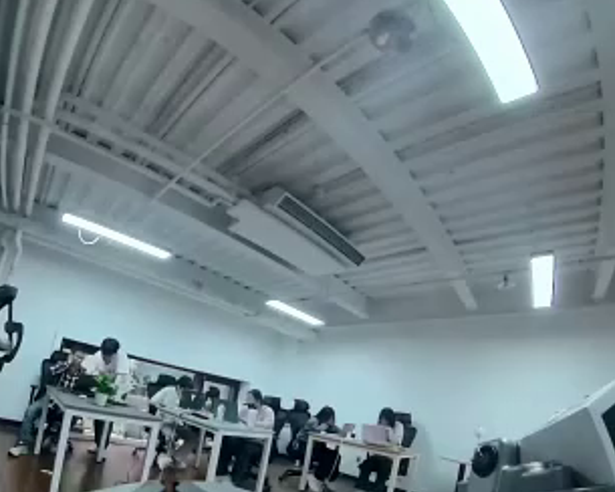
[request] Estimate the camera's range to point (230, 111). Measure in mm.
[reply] About 2242 millimetres
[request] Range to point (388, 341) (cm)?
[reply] About 487.5 centimetres
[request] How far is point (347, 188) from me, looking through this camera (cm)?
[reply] About 296.3 centimetres
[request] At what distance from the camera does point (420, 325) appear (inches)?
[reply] About 189.3 inches
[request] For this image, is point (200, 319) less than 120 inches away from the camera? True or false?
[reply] False
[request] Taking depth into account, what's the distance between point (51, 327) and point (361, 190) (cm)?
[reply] About 376.1 centimetres
